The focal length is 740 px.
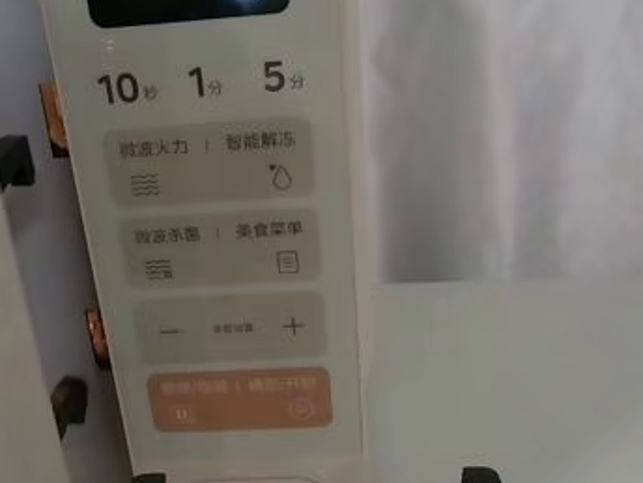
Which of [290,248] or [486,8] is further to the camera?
[486,8]

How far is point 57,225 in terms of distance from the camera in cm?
21.8

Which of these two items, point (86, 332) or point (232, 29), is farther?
point (86, 332)

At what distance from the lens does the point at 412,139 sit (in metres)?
0.546

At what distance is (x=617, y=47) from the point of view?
0.516m

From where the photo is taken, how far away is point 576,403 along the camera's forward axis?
370mm

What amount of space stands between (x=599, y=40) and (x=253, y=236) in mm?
391

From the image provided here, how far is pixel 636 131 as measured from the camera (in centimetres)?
53.8

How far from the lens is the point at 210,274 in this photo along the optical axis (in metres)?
0.218

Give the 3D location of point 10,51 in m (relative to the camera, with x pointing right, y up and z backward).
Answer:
(-0.084, 0.051, -0.194)

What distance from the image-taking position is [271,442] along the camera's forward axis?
0.241m

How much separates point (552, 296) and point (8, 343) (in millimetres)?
388

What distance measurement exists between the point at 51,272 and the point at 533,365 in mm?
272

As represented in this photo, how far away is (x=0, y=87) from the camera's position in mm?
200

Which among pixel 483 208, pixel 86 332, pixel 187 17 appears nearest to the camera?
pixel 187 17

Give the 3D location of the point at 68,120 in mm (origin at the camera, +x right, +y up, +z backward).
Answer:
(-70, 33, -200)

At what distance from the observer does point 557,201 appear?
55.9cm

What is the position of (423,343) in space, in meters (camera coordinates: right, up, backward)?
(0.058, -0.059, -0.428)

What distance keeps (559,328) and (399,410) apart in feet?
0.407

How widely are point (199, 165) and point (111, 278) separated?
0.045 m

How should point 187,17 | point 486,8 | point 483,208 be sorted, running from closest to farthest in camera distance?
point 187,17
point 486,8
point 483,208

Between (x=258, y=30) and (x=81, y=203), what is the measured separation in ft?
0.234

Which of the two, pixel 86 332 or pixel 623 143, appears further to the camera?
pixel 623 143
